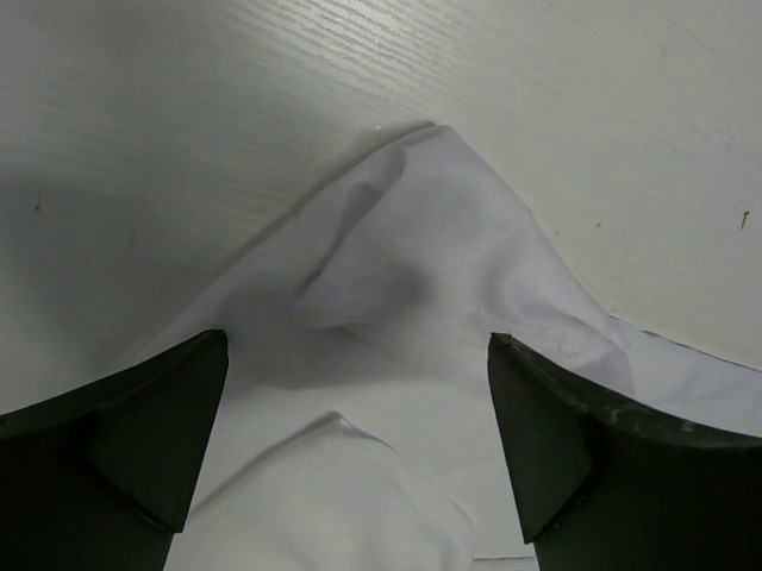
Tell me the sideways offset of the white fabric at (361,315) relative to the end effector. Roughly is fine. Don't use digits.

One millimetre to the right.

how much further forward from fingertips to the white fabric at (361,315)
Roughly is fine. Don't use digits.

Twenty-five millimetres.

